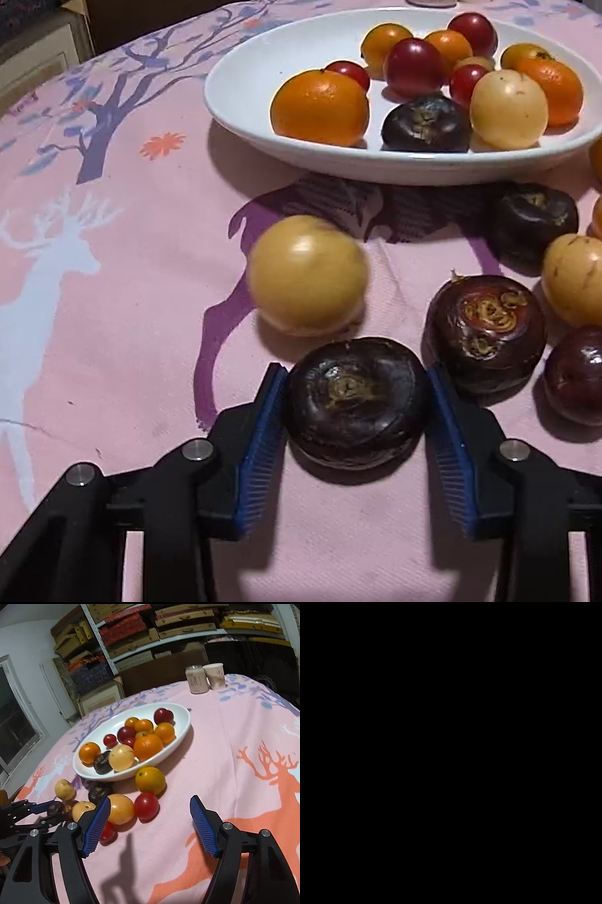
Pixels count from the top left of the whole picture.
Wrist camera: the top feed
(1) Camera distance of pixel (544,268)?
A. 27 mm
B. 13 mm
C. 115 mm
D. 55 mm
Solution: C. 115 mm
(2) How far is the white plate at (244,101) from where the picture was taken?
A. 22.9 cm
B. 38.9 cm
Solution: A. 22.9 cm
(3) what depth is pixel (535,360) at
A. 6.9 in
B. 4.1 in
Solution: B. 4.1 in
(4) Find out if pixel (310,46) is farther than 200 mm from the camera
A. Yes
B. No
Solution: A. Yes
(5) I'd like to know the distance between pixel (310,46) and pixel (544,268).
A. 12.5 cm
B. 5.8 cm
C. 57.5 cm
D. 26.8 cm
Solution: D. 26.8 cm
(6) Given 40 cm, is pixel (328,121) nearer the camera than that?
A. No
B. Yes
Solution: B. Yes
